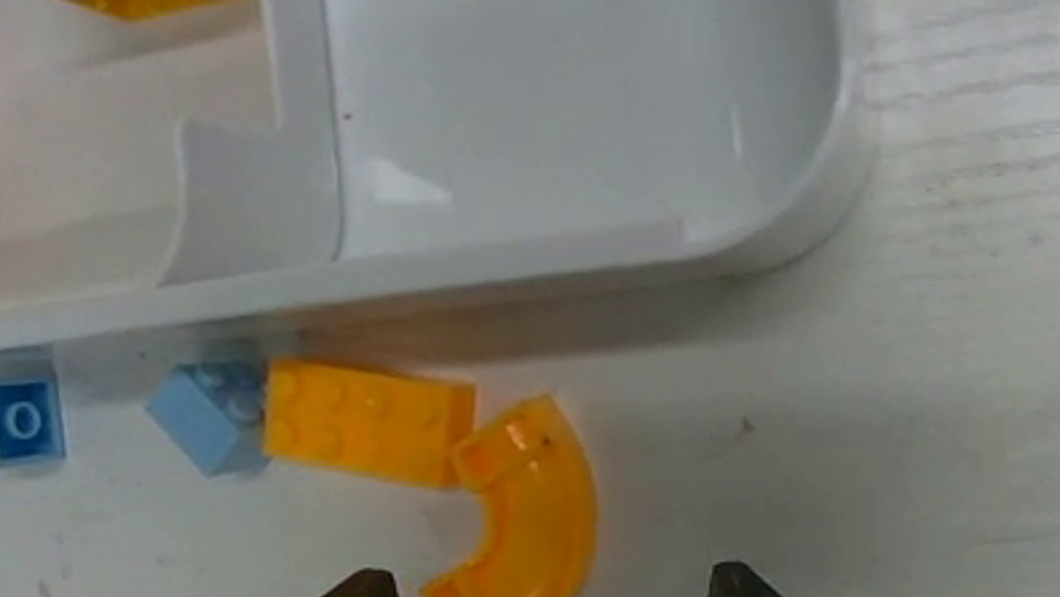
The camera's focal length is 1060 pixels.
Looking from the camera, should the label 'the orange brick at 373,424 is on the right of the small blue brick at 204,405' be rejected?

no

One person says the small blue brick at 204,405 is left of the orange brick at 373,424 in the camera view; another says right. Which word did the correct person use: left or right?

left

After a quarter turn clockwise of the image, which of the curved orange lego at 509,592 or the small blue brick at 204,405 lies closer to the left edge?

the curved orange lego

